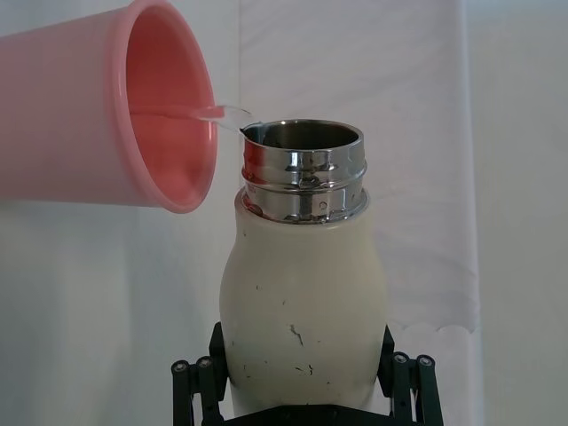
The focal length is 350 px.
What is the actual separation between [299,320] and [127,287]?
14.4 centimetres

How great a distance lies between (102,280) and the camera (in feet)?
0.642

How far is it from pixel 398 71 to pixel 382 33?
0.053 metres

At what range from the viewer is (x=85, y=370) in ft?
0.592

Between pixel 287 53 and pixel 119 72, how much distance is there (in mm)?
412

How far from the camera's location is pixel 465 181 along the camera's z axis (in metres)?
0.413

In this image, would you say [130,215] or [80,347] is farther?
[130,215]

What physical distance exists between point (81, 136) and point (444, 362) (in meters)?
0.441

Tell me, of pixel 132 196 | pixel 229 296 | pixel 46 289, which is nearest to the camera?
pixel 132 196

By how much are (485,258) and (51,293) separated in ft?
1.640

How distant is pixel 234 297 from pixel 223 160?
0.984 ft

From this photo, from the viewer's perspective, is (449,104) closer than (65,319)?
No

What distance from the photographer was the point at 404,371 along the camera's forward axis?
14.2 cm

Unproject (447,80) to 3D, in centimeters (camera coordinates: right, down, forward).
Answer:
(19.1, -16.4, 41.2)

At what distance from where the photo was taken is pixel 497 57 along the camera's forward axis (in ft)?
1.579

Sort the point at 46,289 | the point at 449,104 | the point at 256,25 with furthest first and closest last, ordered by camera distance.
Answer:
the point at 256,25, the point at 449,104, the point at 46,289

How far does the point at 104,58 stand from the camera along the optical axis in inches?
3.22

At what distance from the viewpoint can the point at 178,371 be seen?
144 mm

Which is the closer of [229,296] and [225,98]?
[229,296]

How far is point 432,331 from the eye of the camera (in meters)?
0.411

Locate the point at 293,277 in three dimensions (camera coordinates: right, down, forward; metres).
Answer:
(0.002, 0.019, 0.115)

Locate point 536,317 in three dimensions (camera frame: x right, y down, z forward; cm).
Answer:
(33.8, 13.4, 46.8)

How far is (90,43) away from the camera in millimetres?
85
